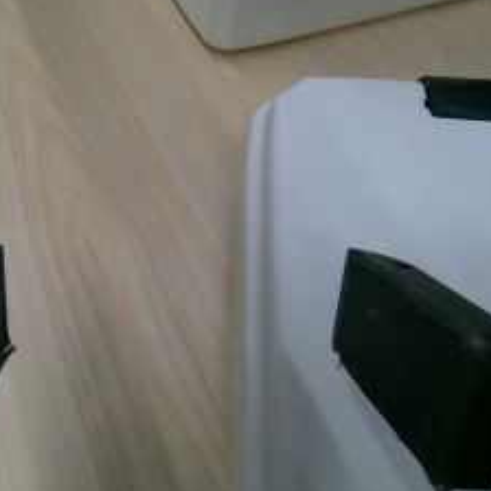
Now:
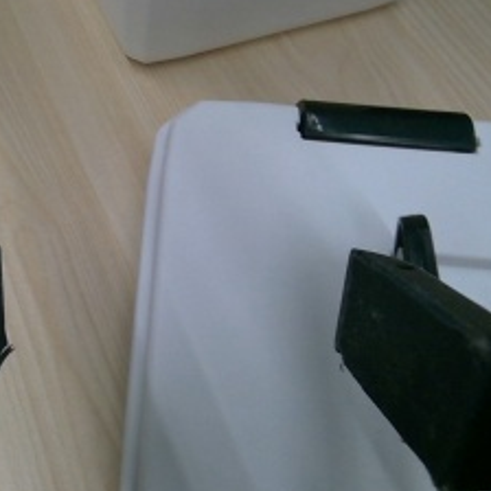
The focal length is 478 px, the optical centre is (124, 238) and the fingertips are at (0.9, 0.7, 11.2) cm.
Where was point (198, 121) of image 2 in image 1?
[305, 98]
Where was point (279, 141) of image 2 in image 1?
[405, 119]
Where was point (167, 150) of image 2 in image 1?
[269, 131]
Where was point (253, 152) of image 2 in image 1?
[375, 131]
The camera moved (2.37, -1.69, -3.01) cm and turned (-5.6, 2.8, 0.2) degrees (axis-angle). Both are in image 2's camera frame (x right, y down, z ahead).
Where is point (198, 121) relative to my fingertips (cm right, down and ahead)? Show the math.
Match in image 1: (305, 98)
Lens distortion: small
With the camera's turn undone = (305, 98) rotated by (5.6, -2.8, -0.2) degrees = (284, 48)
Disparity in x = 284 - 198 = 86 px
Pixels from centre = 284 - 124 = 160 px
Depth = (focal length * move right - pixels from centre * move ahead) / disparity = (478 * 2.37 - 160 * (-3.01)) / 86 = (1132.86 - (-481.6)) / 86 = 1614.46 / 86 = 18.8 cm
Right of the camera = (x - centre x) * depth / focal length = (198 - 124) * 18.8 / 478 = 2.9 cm
Down from the camera = (y - centre y) * depth / focal length = (121 - 238) * 18.8 / 478 = -4.6 cm
Offset = (right, down, depth) - fingertips = (2.9, -4.6, 18.8) - (0.9, 0.7, 11.2) = (2.0, -5.3, 7.6) cm
Would closing now pinch that exact spot? no
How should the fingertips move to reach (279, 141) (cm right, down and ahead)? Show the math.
Match in image 1: (405, 119)
Lens distortion: small
With the camera's turn undone = (405, 119) rotated by (5.6, -2.8, -0.2) degrees = (382, 71)
Disparity in x = 382 - 279 = 103 px
Pixels from centre = 382 - 124 = 258 px
Depth = (focal length * move right - pixels from centre * move ahead) / disparity = (478 * 2.37 - 258 * (-3.01)) / 103 = (1132.86 - (-776.58)) / 103 = 1909.44 / 103 = 18.5 cm
Right of the camera = (x - centre x) * depth / focal length = (279 - 124) * 18.5 / 478 = 6.0 cm
Down from the camera = (y - centre y) * depth / focal length = (141 - 238) * 18.5 / 478 = -3.8 cm
Offset = (right, down, depth) - fingertips = (6.0, -3.8, 18.5) - (0.9, 0.7, 11.2) = (5.1, -4.5, 7.3) cm
Would closing now pinch that exact spot? no
